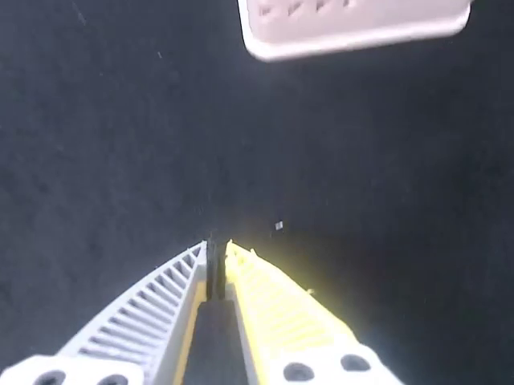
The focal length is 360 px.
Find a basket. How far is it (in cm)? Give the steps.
Pixel: (353, 32)
Endpoints: (242, 30), (460, 30)
Size in the image = 460 - 242 = 218 px
Physical size: about 13.7 cm
Distance = focal length * physical size / size in the image = 360 * 13.7 / 218 = 22.6 cm
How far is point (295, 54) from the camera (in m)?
0.234
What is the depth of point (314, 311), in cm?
9.1
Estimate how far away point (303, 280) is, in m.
0.184
